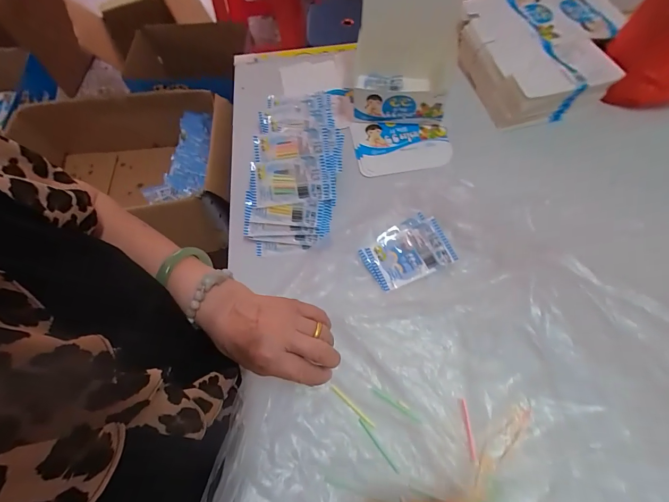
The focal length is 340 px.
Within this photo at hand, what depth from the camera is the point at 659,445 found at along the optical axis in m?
0.330

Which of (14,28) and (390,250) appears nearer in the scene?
(390,250)

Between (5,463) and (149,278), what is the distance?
0.158 meters

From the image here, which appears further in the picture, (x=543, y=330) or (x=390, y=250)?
(x=390, y=250)

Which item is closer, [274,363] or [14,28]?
[274,363]

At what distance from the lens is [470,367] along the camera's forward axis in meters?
0.387

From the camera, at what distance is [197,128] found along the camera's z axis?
0.770 metres

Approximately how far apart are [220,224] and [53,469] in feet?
1.931

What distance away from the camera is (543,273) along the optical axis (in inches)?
14.85

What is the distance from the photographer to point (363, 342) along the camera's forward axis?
399 mm

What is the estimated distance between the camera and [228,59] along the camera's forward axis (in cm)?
102.6

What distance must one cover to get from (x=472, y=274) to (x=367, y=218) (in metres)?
0.154

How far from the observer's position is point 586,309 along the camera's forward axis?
0.365 m

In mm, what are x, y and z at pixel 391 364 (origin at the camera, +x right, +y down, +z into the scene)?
(67, 132, 393)

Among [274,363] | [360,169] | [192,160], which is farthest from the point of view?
[192,160]

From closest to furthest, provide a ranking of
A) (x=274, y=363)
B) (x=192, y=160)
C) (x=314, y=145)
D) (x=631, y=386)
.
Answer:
1. (x=274, y=363)
2. (x=631, y=386)
3. (x=314, y=145)
4. (x=192, y=160)

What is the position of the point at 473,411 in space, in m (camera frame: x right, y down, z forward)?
(0.153, 0.176, 0.370)

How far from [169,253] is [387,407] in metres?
0.297

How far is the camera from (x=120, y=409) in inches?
8.36

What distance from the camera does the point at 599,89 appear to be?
51.1 cm

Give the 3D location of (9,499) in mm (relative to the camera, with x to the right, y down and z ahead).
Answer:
(-145, 111, 150)

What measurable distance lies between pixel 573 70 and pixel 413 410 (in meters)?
0.535

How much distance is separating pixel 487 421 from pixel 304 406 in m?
0.202
